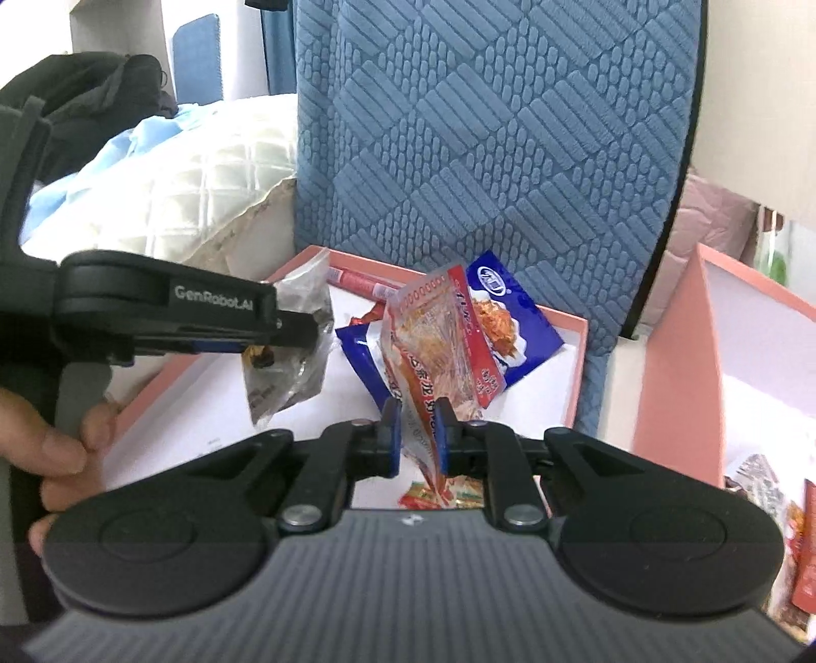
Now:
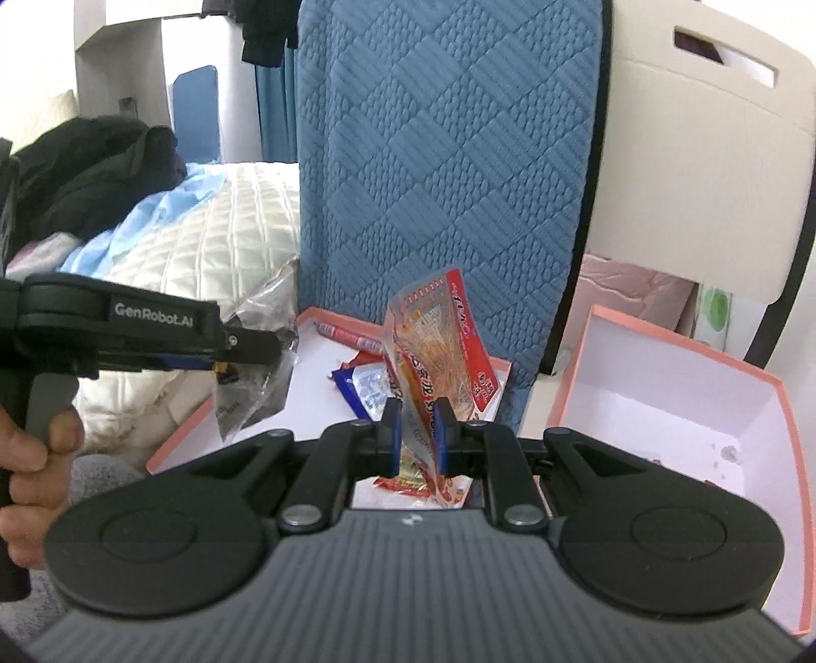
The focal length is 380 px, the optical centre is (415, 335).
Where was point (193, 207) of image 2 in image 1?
[173, 136]
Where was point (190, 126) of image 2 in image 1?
[190, 77]
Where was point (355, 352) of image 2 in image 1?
[370, 304]
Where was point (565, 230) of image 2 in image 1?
[675, 133]
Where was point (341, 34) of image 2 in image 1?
out of view
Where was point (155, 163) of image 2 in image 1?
[135, 96]
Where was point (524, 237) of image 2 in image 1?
[619, 138]
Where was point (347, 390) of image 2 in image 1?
[357, 355]
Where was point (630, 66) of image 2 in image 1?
out of view
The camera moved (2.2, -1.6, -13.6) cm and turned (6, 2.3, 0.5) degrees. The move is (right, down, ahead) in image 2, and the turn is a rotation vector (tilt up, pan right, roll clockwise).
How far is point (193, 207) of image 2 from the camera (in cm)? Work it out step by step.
Match in image 1: (173, 136)
Lens distortion: too large to triangulate
Depth ≈ 54.8 cm
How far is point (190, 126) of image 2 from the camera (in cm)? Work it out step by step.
Match in image 1: (190, 77)
Lens distortion: too large to triangulate
Depth ≈ 134.3 cm
